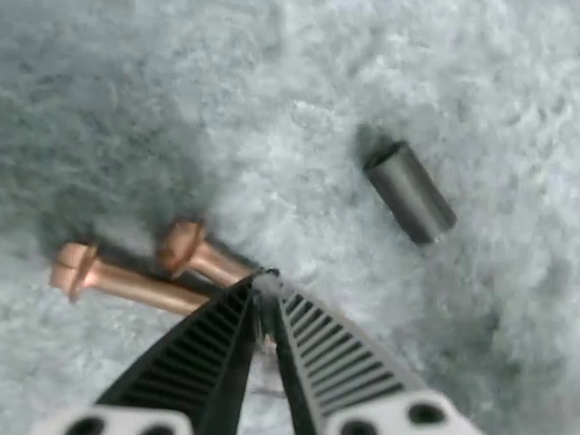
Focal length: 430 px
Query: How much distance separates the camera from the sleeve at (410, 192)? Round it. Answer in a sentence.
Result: Measured from the camera, the sleeve at (410, 192) is 6in away.
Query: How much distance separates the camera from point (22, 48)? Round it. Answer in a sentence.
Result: Measured from the camera, point (22, 48) is 5in away.
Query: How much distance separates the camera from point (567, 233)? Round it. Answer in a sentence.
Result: Measured from the camera, point (567, 233) is 7in away.
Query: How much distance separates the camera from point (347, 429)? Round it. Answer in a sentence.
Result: Measured from the camera, point (347, 429) is 3in away.
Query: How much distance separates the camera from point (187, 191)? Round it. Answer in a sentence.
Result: Measured from the camera, point (187, 191) is 5in away.
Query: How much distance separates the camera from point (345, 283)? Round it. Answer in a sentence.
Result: Measured from the camera, point (345, 283) is 6in away.
